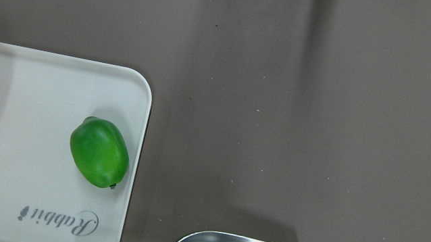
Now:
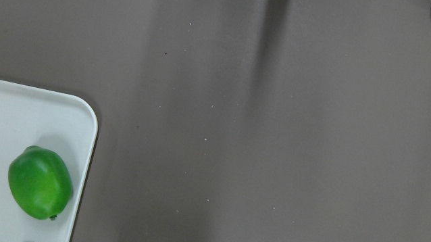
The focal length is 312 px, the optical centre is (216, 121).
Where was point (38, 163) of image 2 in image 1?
[100, 131]
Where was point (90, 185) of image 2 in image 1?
[145, 156]
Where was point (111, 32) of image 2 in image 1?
[162, 5]
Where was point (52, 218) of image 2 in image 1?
[112, 186]
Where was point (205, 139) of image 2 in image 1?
[258, 110]
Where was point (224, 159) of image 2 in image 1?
[277, 129]
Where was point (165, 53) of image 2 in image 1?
[216, 25]
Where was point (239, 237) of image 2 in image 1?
[294, 206]
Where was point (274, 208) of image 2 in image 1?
[329, 178]
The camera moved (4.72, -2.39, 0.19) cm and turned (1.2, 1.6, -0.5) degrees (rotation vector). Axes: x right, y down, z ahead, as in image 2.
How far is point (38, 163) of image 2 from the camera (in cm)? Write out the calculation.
Match in image 1: (100, 131)
Lens distortion: small
Without the rotation = (100, 131) rotated by (-1.2, -1.6, 0.5) degrees = (90, 137)
Shift in x = 90 - 38 = 52 px
Pixels from centre = 90 - 216 = -126 px
Depth = (focal length · move right - pixels from centre · move ahead) / shift = (312 · 4.72 - (-126) · 0.19) / 52 = (1472.64 - (-23.94)) / 52 = 1496.58 / 52 = 28.8 cm
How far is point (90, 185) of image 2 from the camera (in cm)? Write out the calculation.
Match in image 1: (145, 156)
Lens distortion: small
Without the rotation = (145, 156) rotated by (-1.2, -1.6, 0.5) degrees = (135, 162)
Shift in x = 135 - 90 = 45 px
Pixels from centre = 135 - 216 = -81 px
Depth = (focal length · move right - pixels from centre · move ahead) / shift = (312 · 4.72 - (-81) · 0.19) / 45 = (1472.64 - (-15.39)) / 45 = 1488.03 / 45 = 33.1 cm
